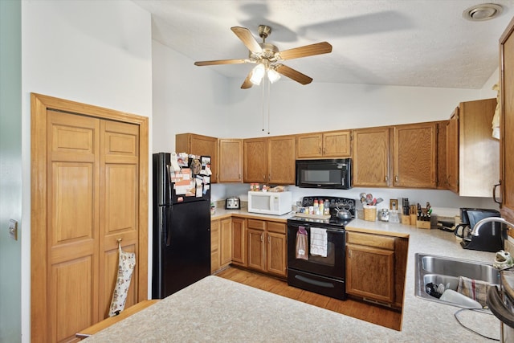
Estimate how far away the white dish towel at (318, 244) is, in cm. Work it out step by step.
Endpoints: (318, 227), (318, 256)
Real size ≈ 33.6 cm
Size in the image = 256 - 227 = 29 px
Focal length ≈ 250 px
Distance from the camera = focal length × real size / size in the image = 250 × 33.6 / 29 = 289.7 cm
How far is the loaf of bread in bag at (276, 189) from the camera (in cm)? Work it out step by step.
Endpoints: (267, 190), (286, 190)
Real size ≈ 26.8 cm
Size in the image = 286 - 267 = 19 px
Distance from the camera = focal length × real size / size in the image = 250 × 26.8 / 19 = 352.6 cm
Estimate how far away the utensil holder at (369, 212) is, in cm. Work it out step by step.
Endpoints: (369, 205), (370, 221)
Real size ≈ 20.1 cm
Size in the image = √((370 - 369)² + (221 - 205)²) = 16 px
Distance from the camera = focal length × real size / size in the image = 250 × 20.1 / 16 = 314.1 cm
